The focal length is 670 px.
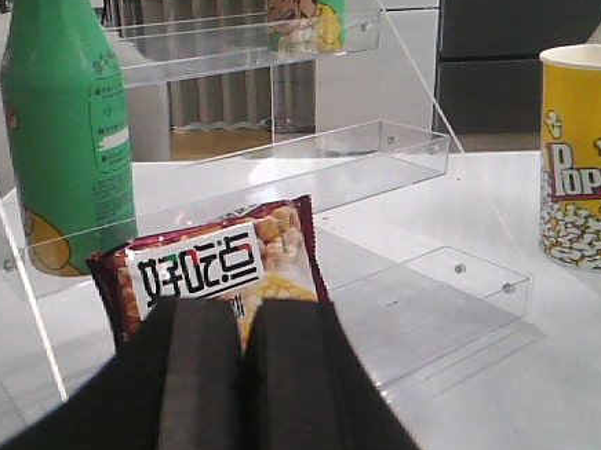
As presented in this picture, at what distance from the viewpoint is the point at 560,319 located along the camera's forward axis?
0.532m

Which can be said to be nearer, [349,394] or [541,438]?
[349,394]

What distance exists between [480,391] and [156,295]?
0.225 meters

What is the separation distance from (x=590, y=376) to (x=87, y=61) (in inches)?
14.66

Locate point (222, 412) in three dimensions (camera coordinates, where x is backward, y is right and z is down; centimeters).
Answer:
(-8.5, -1.0, 2.3)

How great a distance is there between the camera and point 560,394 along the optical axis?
0.448 m

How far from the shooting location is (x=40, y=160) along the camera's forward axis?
1.167 feet

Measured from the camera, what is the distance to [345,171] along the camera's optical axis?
1.610ft

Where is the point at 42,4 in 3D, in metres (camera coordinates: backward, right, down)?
(-0.336, -0.133, -0.113)

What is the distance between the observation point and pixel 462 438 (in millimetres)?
410

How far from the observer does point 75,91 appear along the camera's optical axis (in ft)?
1.128

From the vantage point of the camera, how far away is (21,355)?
19.23 inches

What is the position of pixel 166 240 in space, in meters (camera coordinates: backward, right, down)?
(-0.361, -0.072, 0.008)

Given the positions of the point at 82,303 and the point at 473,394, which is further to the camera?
the point at 82,303

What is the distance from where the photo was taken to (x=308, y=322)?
0.109m

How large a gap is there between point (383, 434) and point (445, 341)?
436mm

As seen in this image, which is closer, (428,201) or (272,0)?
(272,0)

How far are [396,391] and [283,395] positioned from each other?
0.378 metres

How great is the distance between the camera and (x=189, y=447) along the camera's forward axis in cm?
7.7

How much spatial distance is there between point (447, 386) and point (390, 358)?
44 millimetres

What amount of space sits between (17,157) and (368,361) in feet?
0.885

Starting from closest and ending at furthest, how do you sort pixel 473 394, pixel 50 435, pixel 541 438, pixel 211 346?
pixel 50 435, pixel 211 346, pixel 541 438, pixel 473 394

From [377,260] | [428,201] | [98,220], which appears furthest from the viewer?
[428,201]
